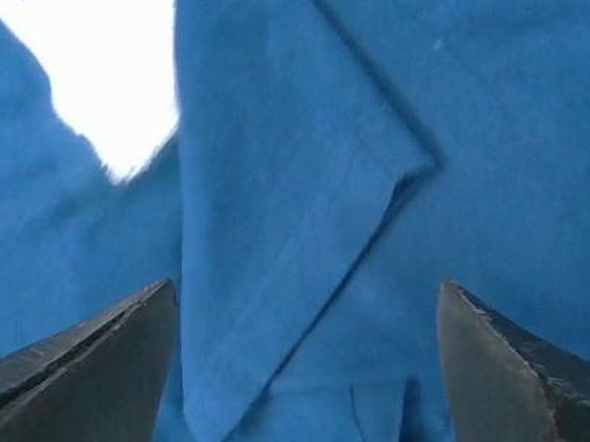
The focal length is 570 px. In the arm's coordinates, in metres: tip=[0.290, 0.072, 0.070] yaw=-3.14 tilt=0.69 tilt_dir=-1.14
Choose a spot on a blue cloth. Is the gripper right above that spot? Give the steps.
Blue cloth: pixel (500, 87)
Spot straight below the gripper: (357, 242)
Gap right in the image ≈ 0.043 m
Gap up in the image ≈ 0.053 m
Image right, in the arm's axes = (cos(yaw), sin(yaw)) = (cos(-3.14), sin(-3.14)) = (-1.000, -0.002)
Image up, in the arm's axes = (-sin(yaw), cos(yaw)) = (0.002, -1.000)
Move = gap right · image right + gap up · image up = 0.043 · (-1.000, -0.002) + 0.053 · (0.002, -1.000) = (-0.043, -0.053) m
Goal = tip + move = (0.290, 0.072) + (-0.043, -0.053) = (0.247, 0.019) m
Distance to move = √((-0.043)² + (-0.053)²) = 0.068 m
Lined up (within 0.02 m)? 0.068 ≥ 0.02, so no
